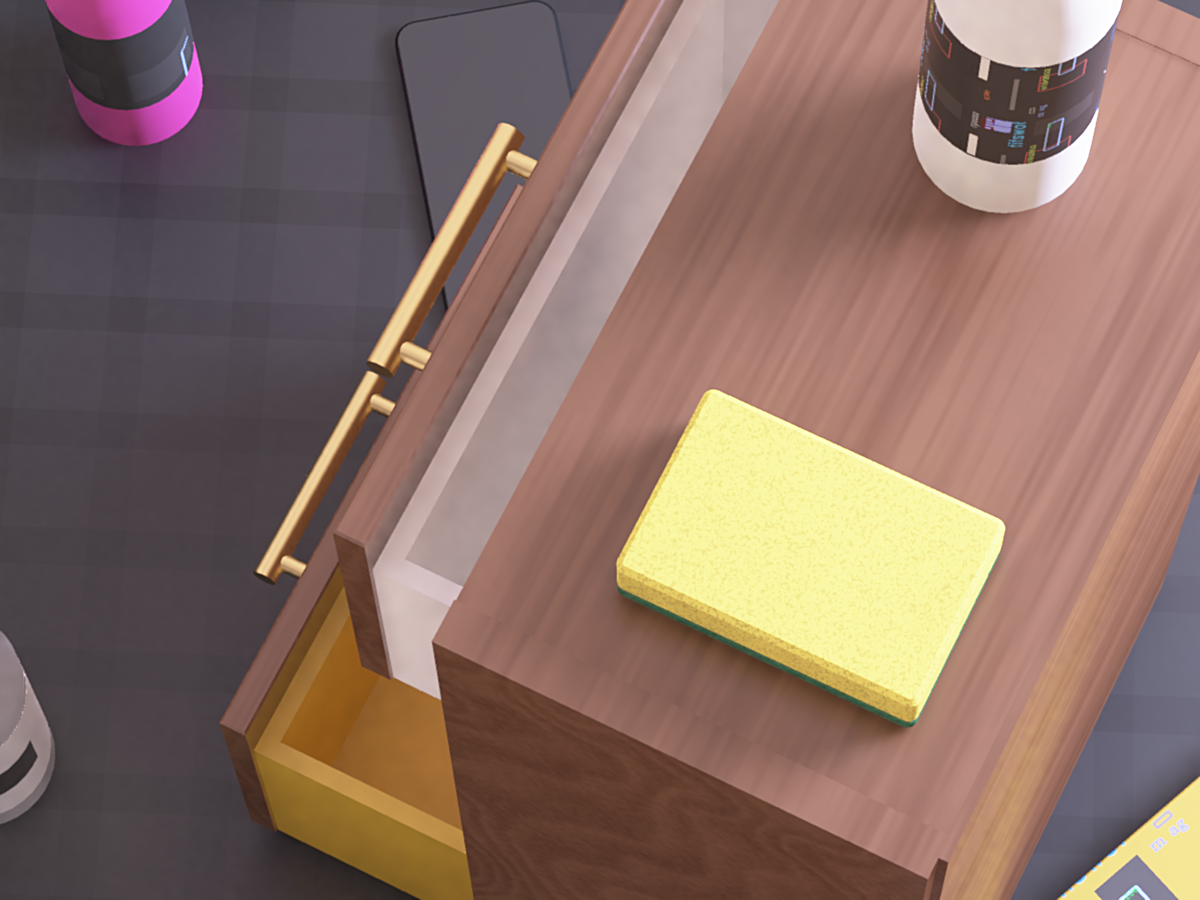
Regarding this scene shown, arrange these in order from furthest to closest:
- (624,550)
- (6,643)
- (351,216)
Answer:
(351,216) > (6,643) > (624,550)

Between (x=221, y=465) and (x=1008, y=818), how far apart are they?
51.6cm

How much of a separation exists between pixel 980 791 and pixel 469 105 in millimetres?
726

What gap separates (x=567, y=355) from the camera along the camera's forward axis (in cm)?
162.1

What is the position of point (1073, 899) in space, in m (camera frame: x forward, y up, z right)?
(1.916, -0.192, 0.202)

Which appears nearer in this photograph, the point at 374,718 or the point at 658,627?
the point at 658,627

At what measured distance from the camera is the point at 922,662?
4.653 feet

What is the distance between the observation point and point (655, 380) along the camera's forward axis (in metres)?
1.480

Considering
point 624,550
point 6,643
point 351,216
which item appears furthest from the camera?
point 351,216

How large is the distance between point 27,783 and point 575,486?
1.819 feet

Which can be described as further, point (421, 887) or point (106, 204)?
point (106, 204)

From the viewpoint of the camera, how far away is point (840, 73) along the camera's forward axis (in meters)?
1.517

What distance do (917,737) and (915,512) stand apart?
0.072 meters

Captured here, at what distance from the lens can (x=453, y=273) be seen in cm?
205.2

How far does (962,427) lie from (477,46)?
667mm

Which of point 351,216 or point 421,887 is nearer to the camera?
point 421,887

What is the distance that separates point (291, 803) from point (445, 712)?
384 mm

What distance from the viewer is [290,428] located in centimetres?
203.6

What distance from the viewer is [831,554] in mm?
1431

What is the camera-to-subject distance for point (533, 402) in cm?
160.0

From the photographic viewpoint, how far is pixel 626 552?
1433 mm

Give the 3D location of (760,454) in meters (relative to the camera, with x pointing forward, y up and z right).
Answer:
(1.443, -0.001, 0.052)

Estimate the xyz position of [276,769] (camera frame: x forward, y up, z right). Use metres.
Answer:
(1.851, -0.132, -0.133)
